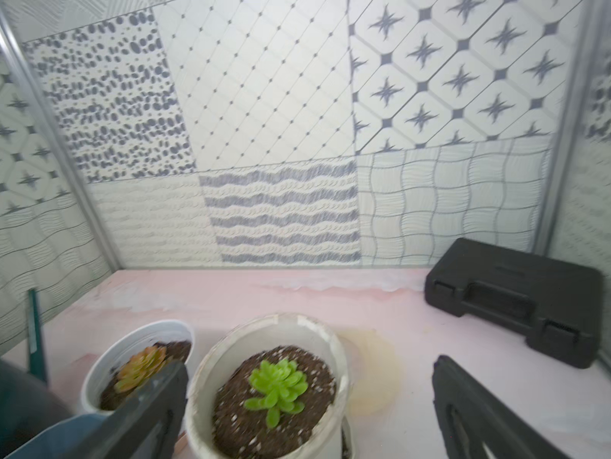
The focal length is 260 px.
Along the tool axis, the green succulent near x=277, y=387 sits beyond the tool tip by 11 cm.
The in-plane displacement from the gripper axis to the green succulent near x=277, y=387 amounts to 3 cm to the left and 17 cm down.
